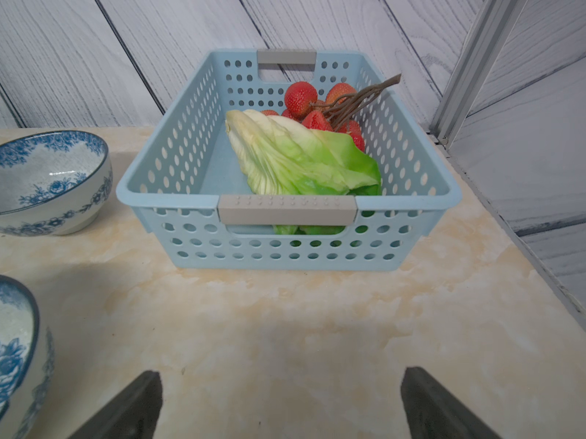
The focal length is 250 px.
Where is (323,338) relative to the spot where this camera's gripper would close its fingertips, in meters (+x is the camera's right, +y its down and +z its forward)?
(0.026, 0.022, 0.075)

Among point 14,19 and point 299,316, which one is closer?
point 299,316

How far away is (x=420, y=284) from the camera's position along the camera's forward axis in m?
0.201

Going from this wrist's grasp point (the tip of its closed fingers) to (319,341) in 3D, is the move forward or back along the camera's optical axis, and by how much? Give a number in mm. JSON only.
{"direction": "forward", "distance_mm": 73}

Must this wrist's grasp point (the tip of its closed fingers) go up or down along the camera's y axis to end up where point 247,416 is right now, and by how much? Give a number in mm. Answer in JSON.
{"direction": "down", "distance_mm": 52}

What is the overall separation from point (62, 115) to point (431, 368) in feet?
1.819

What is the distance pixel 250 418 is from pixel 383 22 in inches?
16.82

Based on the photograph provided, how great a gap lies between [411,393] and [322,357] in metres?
0.080

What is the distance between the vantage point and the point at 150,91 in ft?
1.186

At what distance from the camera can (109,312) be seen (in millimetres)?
170

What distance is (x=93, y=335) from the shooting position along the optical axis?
0.520ft

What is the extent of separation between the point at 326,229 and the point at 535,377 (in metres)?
0.158

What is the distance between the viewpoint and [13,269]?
0.188 metres

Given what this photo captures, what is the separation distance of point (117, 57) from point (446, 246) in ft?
1.510

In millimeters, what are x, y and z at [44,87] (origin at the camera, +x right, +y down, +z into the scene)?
(-367, -181, 349)

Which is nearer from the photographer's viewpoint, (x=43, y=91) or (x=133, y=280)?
(x=133, y=280)

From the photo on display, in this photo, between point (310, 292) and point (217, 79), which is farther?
point (217, 79)

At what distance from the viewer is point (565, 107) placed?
0.267 metres

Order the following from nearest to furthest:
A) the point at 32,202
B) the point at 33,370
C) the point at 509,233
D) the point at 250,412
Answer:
the point at 33,370 → the point at 250,412 → the point at 32,202 → the point at 509,233

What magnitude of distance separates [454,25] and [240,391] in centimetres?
46.3

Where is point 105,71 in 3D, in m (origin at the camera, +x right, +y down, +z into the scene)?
(-0.268, -0.196, 0.343)

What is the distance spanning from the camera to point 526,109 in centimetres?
30.1

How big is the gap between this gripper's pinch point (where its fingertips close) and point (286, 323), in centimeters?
8.1

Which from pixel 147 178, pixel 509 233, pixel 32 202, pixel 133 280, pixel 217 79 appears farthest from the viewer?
pixel 217 79

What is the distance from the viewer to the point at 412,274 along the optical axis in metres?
0.206

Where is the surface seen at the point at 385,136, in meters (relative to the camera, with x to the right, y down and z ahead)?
(0.090, -0.075, 0.252)

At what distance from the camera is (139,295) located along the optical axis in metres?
0.179
